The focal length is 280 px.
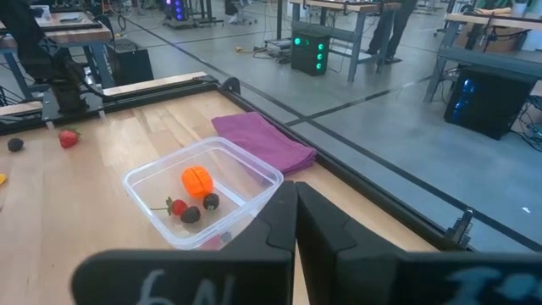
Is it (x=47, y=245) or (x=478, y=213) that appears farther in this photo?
(x=478, y=213)

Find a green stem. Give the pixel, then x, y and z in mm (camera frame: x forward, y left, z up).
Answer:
(168, 206), at (397, 146, -81)

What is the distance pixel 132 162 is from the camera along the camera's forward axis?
1.695 feet

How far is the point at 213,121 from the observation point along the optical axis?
597 mm

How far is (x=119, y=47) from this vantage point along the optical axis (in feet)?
7.712

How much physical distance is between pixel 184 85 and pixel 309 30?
3.049 metres

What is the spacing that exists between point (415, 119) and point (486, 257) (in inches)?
114.15

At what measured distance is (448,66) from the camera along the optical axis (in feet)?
9.549

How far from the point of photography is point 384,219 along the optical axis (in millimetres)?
403

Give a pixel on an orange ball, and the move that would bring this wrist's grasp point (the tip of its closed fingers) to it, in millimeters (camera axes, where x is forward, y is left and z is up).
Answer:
[196, 180], offset (299, 119, -26)

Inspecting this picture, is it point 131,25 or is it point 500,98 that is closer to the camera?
point 500,98

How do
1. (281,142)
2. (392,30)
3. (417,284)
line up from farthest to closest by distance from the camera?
1. (392,30)
2. (281,142)
3. (417,284)

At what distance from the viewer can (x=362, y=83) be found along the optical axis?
334.5cm

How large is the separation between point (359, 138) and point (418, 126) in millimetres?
651

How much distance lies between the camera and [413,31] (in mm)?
5272

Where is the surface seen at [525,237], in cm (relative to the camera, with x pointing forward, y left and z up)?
(147.6, -138.7, -47.5)

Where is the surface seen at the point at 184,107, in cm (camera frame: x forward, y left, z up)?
(72.6, 22.7, 11.4)

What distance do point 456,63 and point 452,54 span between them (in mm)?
353

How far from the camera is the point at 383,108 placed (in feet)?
9.133
